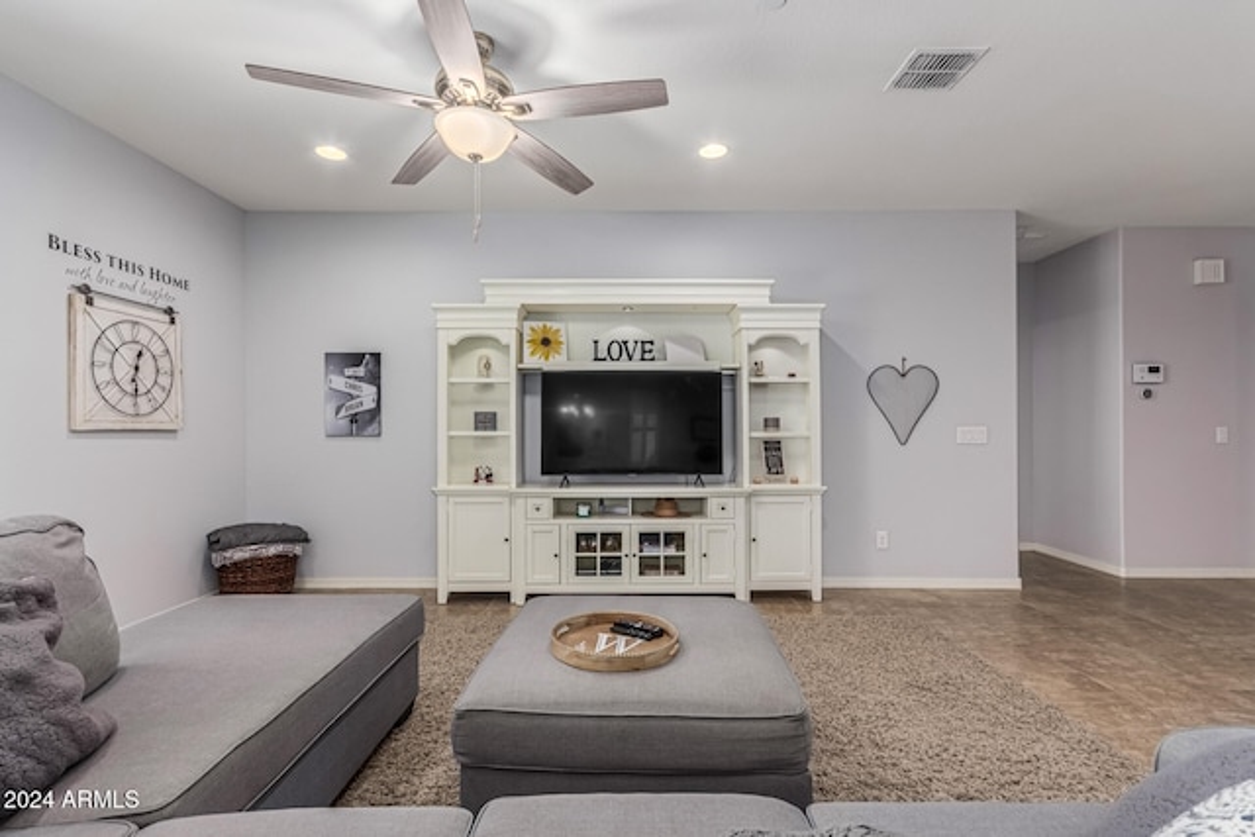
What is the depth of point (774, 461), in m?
4.12
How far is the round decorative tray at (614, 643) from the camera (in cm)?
174.9
